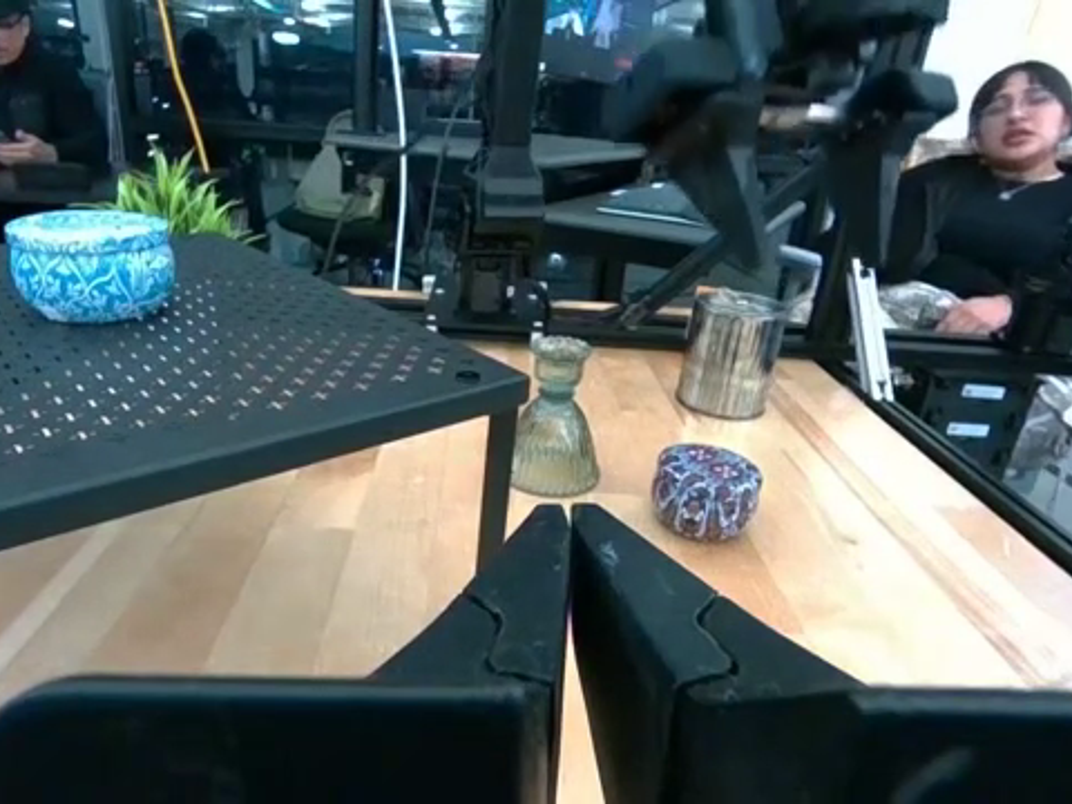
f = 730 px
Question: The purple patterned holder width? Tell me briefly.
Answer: The purple patterned holder is roughly 5.8 centimeters across.

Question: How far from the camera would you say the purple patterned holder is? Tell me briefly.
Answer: In this image, the depth of the purple patterned holder is roughly 41.6 centimeters.

